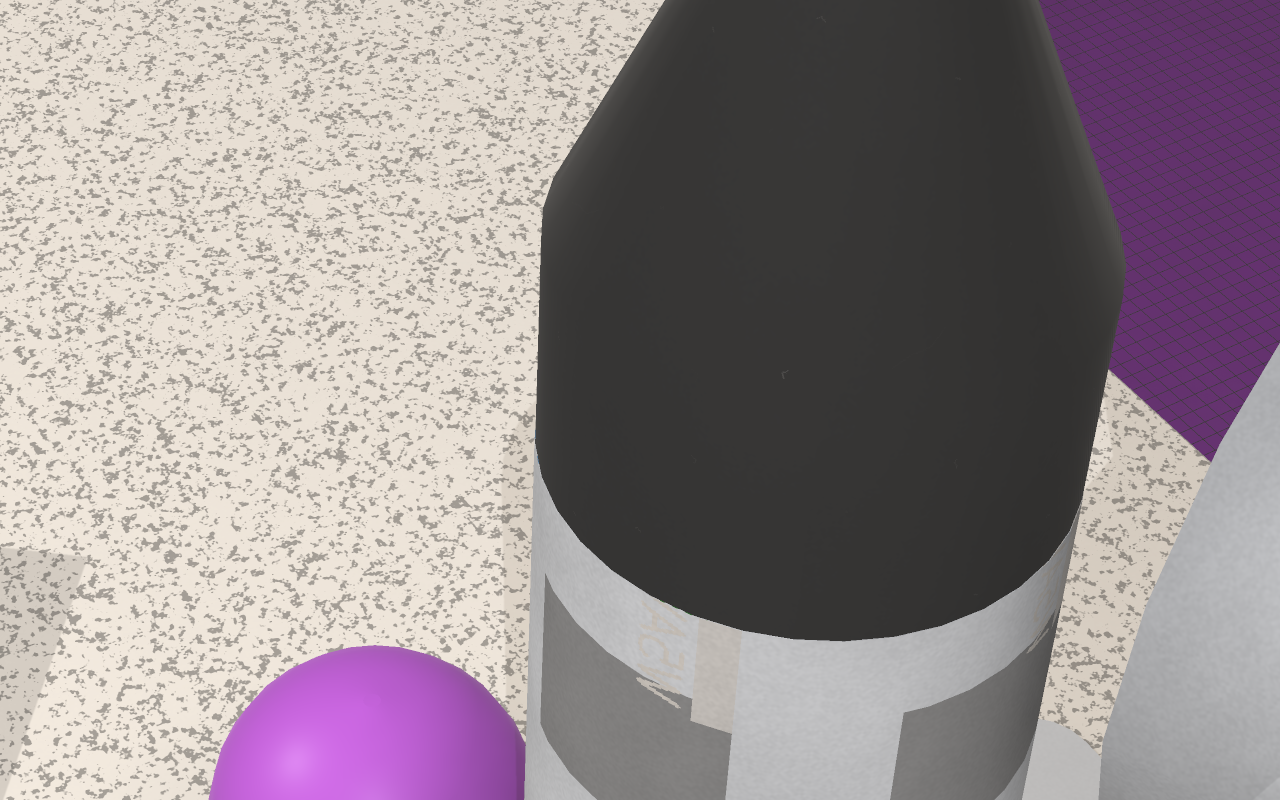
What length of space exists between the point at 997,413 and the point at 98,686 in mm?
261

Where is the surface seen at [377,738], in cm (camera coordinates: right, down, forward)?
(-4.3, 5.6, 49.4)

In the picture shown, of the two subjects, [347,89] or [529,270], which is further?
[347,89]

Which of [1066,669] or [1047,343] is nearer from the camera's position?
[1047,343]

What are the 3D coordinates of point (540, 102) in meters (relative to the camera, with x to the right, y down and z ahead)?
(-0.024, -0.071, 0.716)

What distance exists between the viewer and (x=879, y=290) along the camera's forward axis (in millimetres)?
356

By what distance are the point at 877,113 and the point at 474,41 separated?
1.293 feet

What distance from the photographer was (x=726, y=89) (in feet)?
1.161

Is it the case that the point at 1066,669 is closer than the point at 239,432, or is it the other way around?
the point at 1066,669

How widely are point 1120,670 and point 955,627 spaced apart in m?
0.207

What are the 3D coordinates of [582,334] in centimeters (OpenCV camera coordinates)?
(-0.7, -0.8, 37.5)

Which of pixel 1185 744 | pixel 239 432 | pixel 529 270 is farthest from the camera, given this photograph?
pixel 529 270

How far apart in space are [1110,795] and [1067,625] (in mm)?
185

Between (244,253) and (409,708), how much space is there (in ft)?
0.648

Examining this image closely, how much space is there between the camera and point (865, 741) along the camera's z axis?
401 millimetres

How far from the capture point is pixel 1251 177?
2093 millimetres

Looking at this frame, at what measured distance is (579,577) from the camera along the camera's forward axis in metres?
0.402

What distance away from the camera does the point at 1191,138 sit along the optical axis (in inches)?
83.59

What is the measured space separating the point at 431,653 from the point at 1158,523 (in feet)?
0.505

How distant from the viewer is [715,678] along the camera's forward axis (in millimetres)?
394

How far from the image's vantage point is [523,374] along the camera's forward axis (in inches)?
25.39

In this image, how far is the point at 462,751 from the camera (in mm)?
498

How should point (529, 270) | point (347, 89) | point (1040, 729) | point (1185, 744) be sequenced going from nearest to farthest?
point (1185, 744) → point (1040, 729) → point (529, 270) → point (347, 89)
